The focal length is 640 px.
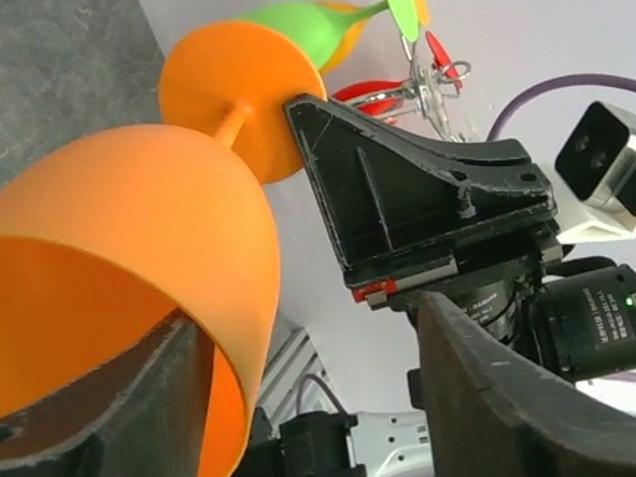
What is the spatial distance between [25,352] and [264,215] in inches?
2.88

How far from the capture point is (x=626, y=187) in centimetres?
28.8

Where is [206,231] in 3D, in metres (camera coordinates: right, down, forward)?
(-0.025, -0.002, 0.146)

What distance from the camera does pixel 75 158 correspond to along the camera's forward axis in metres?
0.154

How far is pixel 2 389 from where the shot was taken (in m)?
0.164

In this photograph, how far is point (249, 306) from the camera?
0.483 ft

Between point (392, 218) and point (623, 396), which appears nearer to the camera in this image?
point (392, 218)

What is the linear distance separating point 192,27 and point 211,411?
0.812 m

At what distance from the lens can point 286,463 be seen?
61.5 centimetres

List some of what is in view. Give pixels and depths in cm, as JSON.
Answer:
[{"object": "bowl", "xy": [106, 234], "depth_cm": 12.8}]

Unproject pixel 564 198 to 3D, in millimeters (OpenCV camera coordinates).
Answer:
(120, -20, 306)

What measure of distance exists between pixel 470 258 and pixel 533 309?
0.071 meters

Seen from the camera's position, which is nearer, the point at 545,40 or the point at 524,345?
the point at 524,345

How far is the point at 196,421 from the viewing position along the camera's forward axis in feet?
0.380

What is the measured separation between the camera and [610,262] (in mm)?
338

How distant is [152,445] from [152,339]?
25 millimetres

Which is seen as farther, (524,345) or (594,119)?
(524,345)

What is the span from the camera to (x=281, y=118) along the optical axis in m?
0.269
